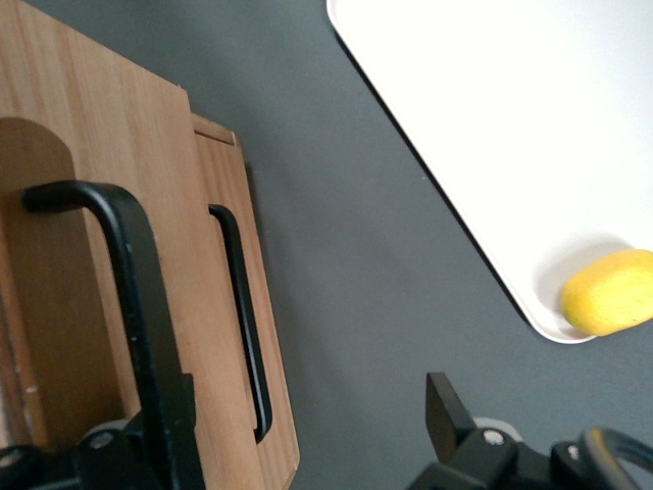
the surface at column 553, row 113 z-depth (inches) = 12.8
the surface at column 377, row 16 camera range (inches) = 13.7
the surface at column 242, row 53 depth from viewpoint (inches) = 15.0
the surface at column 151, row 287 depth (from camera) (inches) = 4.5
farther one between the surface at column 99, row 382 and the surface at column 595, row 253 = surface at column 595, row 253
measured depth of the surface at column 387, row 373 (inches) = 15.1
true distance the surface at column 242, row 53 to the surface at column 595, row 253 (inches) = 14.5
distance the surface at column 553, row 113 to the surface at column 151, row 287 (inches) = 13.4
